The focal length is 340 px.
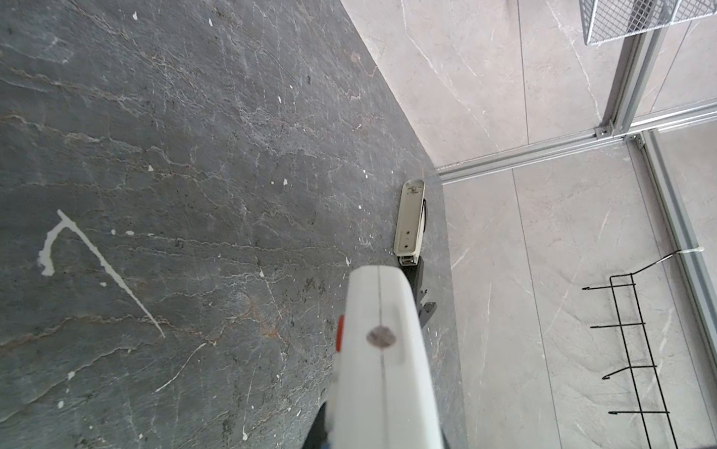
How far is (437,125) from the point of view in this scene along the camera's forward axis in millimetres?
765

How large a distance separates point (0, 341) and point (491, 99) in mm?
746

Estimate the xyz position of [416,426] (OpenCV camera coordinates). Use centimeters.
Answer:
(0.9, 2.9, 5.2)

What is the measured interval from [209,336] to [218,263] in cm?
4.0

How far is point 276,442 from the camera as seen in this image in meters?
0.230

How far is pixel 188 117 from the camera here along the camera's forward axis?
0.212 m

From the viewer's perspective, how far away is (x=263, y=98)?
0.920 ft

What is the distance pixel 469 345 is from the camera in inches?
31.76

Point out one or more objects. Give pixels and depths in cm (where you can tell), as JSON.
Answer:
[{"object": "white remote control", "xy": [382, 389]}, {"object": "grey-and-black stapler", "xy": [410, 221], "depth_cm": 51.9}]

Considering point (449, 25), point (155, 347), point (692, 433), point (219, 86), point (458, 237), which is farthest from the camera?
point (458, 237)

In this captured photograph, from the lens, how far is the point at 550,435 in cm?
68.2

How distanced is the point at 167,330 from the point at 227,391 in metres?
0.052

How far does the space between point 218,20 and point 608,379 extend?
0.851 metres

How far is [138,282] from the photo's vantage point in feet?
0.560

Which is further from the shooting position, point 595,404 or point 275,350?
point 595,404

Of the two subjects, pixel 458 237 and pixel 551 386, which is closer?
pixel 551 386

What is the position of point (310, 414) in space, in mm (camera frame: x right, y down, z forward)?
(-37, 138, 265)

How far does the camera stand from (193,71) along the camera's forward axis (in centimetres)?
22.2
